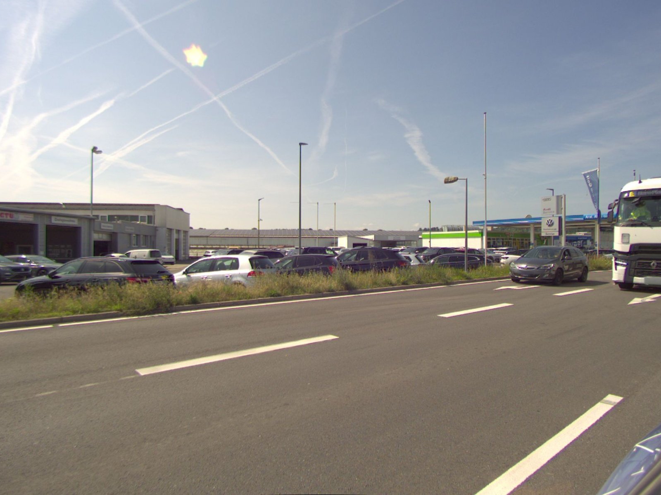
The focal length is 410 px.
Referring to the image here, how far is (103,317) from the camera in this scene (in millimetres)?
7410

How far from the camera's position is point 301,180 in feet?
83.9

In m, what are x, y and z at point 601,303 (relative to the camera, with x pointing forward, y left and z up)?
(10.65, -6.89, -1.38)

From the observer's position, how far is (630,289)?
46.5ft

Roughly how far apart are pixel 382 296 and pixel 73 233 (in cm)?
3344

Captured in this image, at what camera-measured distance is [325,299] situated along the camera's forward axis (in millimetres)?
10348

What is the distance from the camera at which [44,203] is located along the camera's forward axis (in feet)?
173

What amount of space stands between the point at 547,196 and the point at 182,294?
26.0m

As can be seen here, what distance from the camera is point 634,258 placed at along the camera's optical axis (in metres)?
14.2

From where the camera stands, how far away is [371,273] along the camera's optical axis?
13257 mm

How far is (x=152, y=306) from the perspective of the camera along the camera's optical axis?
26.6 ft

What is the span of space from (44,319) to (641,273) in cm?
1690

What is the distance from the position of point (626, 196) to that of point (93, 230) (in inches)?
1471

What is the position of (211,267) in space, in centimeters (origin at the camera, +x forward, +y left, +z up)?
(1239, 363, -58)

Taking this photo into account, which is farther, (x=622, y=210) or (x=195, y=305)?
(x=622, y=210)

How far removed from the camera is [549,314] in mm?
8814

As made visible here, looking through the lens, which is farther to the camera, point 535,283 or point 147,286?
point 535,283

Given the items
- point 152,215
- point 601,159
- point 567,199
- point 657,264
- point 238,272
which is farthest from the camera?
point 152,215

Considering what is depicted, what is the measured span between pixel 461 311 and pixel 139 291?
6955 mm

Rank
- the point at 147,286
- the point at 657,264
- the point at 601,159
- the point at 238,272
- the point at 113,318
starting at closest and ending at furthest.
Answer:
the point at 113,318 < the point at 147,286 < the point at 238,272 < the point at 657,264 < the point at 601,159

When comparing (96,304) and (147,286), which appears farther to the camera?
(147,286)

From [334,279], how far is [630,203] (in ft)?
37.4

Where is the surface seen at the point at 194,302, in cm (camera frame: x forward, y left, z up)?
(884, 296, -115)
